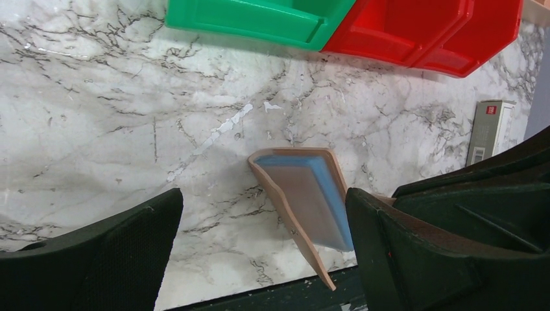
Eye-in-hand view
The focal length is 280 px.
### What's the depth to the point at (95, 297)?
Approx. 7.7 centimetres

### The point at (277, 260) and the point at (79, 175): which is further from the camera?
The point at (277, 260)

### distance camera the point at (65, 247)
Approx. 7.2 centimetres

### Could you estimate how far the point at (437, 151) is from the camera?
Approx. 40.8 centimetres

### Please give distance of the point at (95, 297) from the point at (65, 247).
Approx. 1.7 centimetres

### If I'm looking through this camera, how far away is the point at (510, 116)?
Approx. 44.4 centimetres

### For this image, determine the depth of the point at (504, 59).
Approx. 47.4 centimetres

